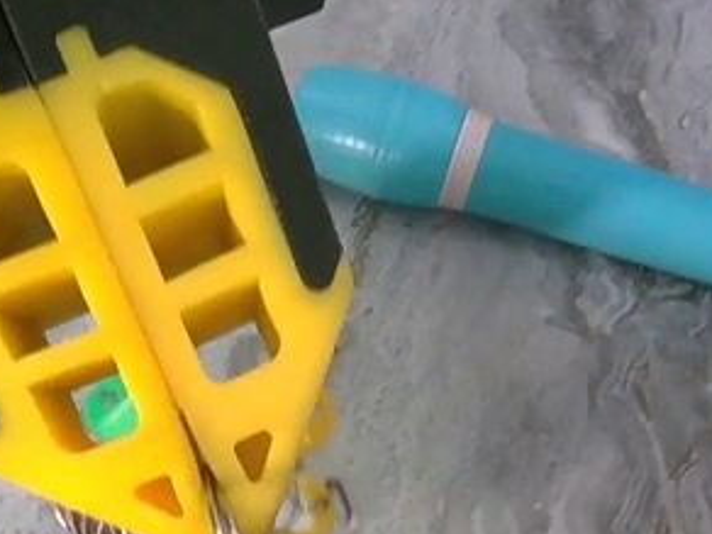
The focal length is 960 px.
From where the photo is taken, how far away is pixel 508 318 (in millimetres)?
336

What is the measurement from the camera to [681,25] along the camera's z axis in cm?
46.5

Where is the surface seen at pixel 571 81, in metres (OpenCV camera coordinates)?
(0.094, -0.081, 0.429)

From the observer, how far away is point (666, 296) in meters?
0.35

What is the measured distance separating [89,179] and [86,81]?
0.41 inches

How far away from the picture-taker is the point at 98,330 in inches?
4.21

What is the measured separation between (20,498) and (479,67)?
26.9 cm

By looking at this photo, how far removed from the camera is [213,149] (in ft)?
0.35

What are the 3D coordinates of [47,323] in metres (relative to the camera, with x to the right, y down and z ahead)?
(-0.037, 0.007, 0.113)

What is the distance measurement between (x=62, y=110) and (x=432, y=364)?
230 millimetres

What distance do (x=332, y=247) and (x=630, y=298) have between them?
0.26m

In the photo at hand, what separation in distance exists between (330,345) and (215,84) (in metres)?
0.03

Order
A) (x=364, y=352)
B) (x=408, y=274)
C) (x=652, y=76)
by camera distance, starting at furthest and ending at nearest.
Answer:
1. (x=652, y=76)
2. (x=408, y=274)
3. (x=364, y=352)

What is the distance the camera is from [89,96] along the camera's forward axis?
103 millimetres

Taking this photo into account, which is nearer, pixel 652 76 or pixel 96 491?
pixel 96 491

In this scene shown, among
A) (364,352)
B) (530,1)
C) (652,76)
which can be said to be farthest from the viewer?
(530,1)

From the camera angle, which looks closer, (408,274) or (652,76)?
(408,274)

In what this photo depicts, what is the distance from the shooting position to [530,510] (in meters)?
0.29

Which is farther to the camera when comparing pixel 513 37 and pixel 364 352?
pixel 513 37

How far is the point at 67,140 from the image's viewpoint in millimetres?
103

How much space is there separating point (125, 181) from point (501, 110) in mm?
316

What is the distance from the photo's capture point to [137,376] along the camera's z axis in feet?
0.36

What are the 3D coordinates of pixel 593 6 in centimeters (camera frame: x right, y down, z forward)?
(11.3, -12.4, 47.0)
